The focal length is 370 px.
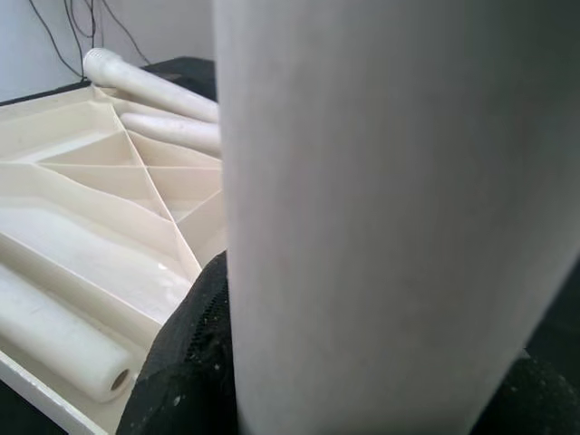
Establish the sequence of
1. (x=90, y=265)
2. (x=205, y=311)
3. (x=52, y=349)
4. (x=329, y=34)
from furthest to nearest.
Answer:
(x=90, y=265) > (x=52, y=349) > (x=205, y=311) > (x=329, y=34)

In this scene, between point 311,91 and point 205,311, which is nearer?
point 311,91

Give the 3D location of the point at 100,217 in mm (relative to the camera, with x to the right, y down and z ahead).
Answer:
(-127, 2, 247)

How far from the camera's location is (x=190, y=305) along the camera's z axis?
0.066 m

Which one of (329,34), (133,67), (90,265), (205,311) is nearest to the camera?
(329,34)

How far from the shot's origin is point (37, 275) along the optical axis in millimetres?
198

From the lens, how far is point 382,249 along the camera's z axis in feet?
0.156

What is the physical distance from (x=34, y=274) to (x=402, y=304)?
0.698 ft

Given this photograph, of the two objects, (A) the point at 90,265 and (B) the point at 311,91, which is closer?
(B) the point at 311,91

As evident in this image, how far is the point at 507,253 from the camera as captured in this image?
49 mm

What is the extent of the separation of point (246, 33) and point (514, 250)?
44mm

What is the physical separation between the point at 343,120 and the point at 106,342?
156 mm

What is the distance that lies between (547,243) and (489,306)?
0.038 ft

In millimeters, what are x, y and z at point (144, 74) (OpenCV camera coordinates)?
(-170, -165, 432)

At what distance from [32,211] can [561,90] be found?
0.964 ft

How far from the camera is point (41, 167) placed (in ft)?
0.924

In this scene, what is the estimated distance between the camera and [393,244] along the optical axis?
4.7 centimetres

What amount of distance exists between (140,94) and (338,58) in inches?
16.77

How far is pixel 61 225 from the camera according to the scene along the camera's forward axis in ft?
0.791

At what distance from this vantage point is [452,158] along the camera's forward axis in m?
0.043

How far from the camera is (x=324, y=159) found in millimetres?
46

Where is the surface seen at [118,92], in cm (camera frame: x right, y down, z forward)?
(-19.8, -14.1, 42.6)

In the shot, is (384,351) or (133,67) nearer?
(384,351)
